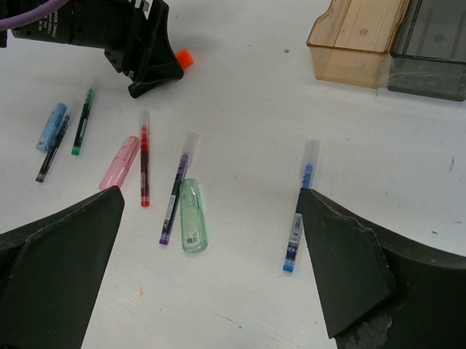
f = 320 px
In this image, the depth of the amber bin at x=361, y=24 is roughly thirty-nine centimetres.
With respect to the fingers, the amber bin at x=361, y=24 is located on the right.
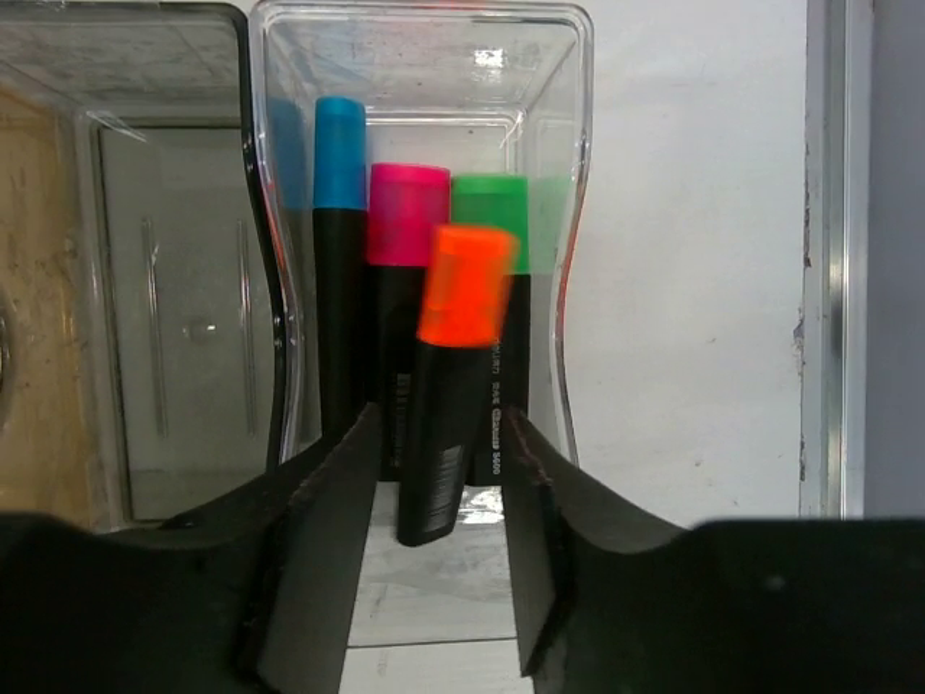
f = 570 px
In this image, the depth of the orange-capped highlighter at x=451, y=392 is roughly eighteen centimetres.
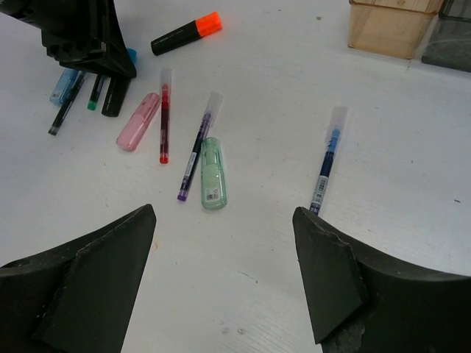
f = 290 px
In this image, the depth of the red pen at x=163, y=113 is roughly thirty-seven centimetres.
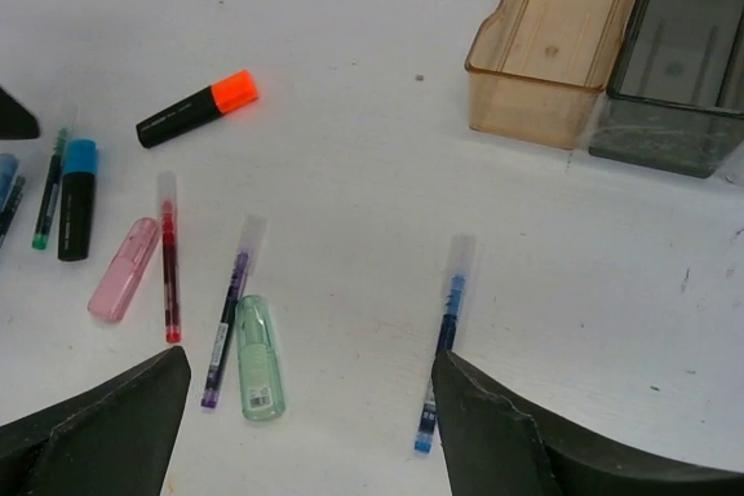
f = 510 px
In this image, the depth of the amber bin at x=544, y=66 is roughly thirty-six centimetres.
